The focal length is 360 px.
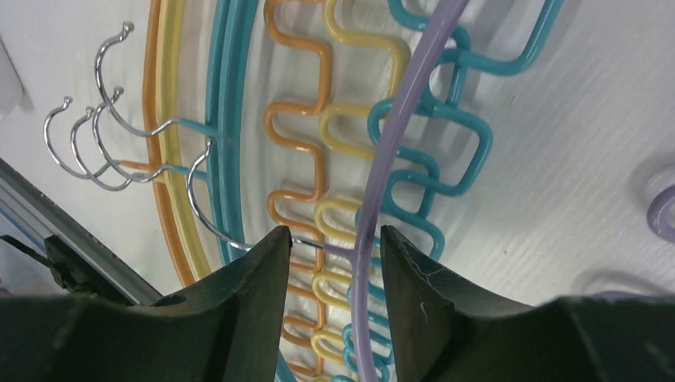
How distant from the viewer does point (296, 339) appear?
0.242m

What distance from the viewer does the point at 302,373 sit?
253 mm

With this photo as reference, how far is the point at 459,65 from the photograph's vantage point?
12.2 cm

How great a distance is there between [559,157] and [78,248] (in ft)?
1.446

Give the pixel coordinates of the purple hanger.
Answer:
(370, 207)

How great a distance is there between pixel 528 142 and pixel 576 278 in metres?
0.058

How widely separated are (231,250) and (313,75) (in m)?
0.103

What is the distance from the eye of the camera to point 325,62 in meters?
0.152

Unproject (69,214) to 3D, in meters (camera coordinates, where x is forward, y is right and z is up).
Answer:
(0.360, -0.272, -0.023)

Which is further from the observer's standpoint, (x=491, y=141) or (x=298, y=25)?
(x=298, y=25)

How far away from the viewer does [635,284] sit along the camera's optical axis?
128 mm

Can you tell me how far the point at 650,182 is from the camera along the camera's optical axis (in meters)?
0.114

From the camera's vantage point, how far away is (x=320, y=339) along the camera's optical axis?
0.229 m

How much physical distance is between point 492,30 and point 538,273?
9.5cm

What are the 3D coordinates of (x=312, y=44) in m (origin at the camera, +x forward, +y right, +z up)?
(0.151, -0.010, 0.062)

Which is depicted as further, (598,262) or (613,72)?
(598,262)

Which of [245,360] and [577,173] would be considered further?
[577,173]

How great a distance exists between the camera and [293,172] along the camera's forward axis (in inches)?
7.35
